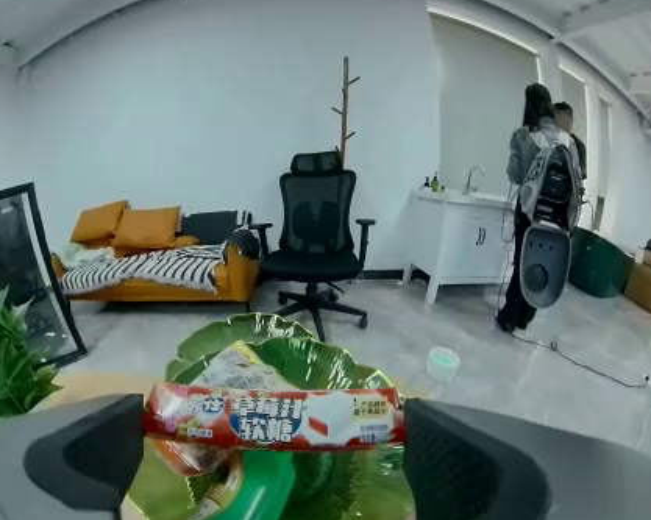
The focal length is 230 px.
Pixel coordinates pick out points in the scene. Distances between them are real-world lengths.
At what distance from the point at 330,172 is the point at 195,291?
1.210 meters

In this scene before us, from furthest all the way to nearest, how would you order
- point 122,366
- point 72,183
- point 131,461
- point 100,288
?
point 72,183
point 100,288
point 122,366
point 131,461

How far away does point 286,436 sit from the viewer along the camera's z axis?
69mm

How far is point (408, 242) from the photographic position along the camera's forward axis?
212.2 centimetres

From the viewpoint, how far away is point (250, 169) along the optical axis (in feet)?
5.791

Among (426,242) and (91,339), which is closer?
(91,339)

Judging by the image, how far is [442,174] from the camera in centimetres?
197.1

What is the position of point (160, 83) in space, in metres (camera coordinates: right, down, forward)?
(-1.253, -1.515, 1.412)

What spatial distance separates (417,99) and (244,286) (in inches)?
78.64

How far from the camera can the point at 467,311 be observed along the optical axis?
168.1cm

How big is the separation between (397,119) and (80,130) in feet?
9.238

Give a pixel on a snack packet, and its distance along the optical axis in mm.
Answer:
(224, 366), 108 mm

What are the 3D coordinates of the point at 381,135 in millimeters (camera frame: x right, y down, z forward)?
(472, -992, 1829)

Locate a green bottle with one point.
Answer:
[242, 508]

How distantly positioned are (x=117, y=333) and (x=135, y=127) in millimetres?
1712

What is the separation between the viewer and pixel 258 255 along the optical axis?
157.1 cm

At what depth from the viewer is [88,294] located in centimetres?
121.0

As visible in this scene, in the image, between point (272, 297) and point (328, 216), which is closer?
point (328, 216)

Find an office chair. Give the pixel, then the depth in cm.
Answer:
[317,242], 160.5 cm

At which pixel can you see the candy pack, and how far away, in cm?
[277, 417], 7.3 cm

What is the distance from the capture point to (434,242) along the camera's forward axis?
67.82 inches
